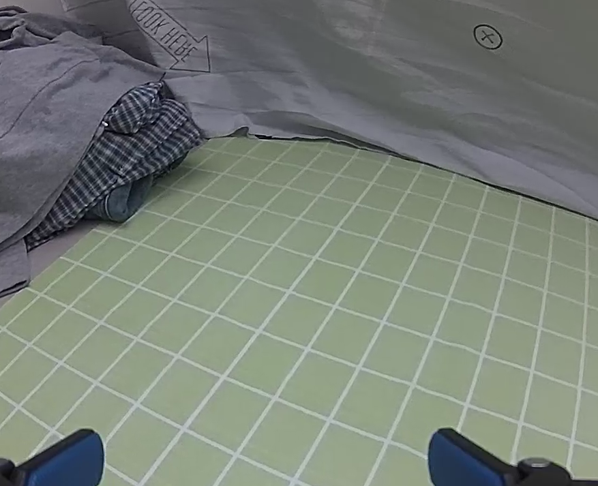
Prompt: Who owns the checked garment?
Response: I can't tell who owns it from the photo.

Prompt: Give me the depth of the blue checked garment seen at (123, 142). Measure in centimeters. Number only.
Response: 46.5

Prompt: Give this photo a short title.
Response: Clothes beside a green grid surface

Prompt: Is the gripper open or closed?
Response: Open

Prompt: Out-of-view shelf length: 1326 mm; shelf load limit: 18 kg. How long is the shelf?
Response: 1326 mm

